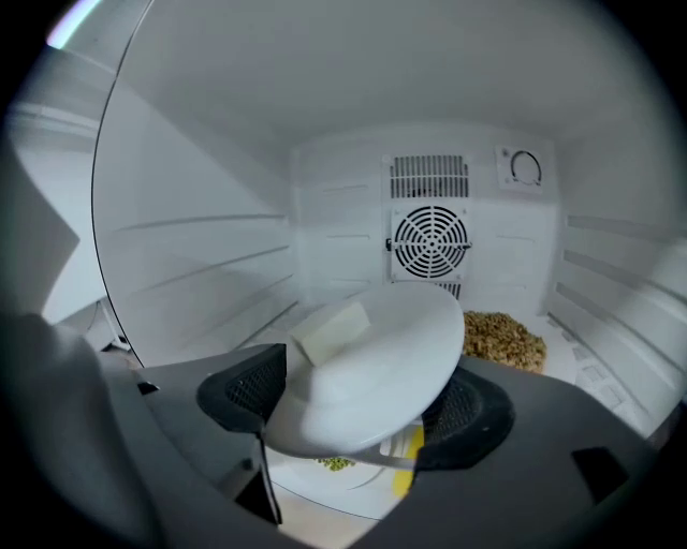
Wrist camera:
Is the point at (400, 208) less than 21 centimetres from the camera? yes
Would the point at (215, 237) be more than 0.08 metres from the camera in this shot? yes
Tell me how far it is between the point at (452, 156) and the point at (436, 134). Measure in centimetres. 3.0 centimetres
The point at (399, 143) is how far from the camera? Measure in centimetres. 14.9 centimetres
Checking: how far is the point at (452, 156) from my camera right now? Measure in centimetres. 13.5 centimetres
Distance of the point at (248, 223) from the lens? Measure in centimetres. 14.8 centimetres
